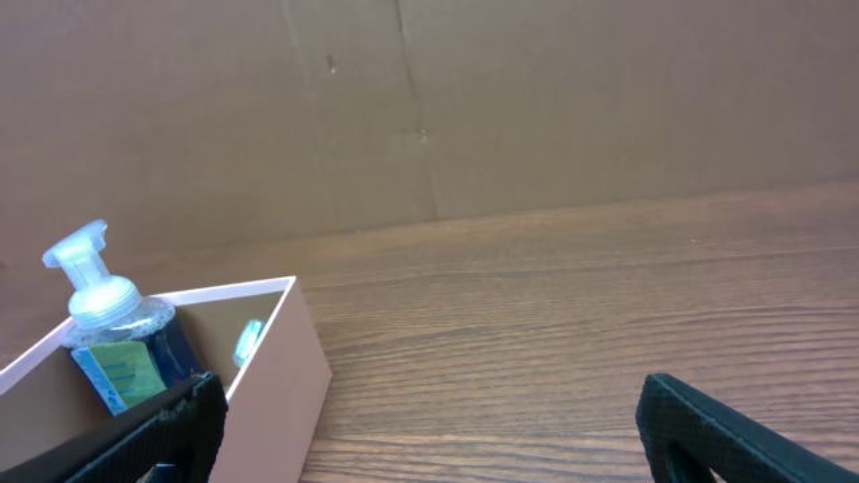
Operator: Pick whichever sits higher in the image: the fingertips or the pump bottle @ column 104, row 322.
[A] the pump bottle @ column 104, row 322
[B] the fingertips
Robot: [A] the pump bottle @ column 104, row 322
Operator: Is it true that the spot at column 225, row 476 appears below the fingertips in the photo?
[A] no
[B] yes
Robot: [B] yes
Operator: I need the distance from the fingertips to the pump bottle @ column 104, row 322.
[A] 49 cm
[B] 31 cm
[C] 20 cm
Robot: [B] 31 cm
